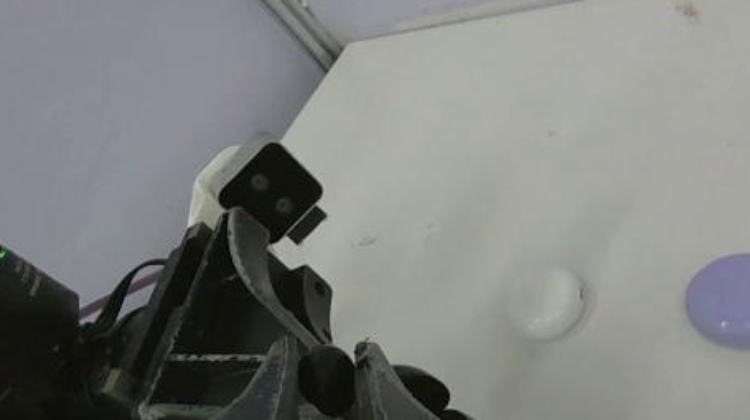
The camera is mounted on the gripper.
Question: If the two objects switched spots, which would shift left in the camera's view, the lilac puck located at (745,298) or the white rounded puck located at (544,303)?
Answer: the lilac puck

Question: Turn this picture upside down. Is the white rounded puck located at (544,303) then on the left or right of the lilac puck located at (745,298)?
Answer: right

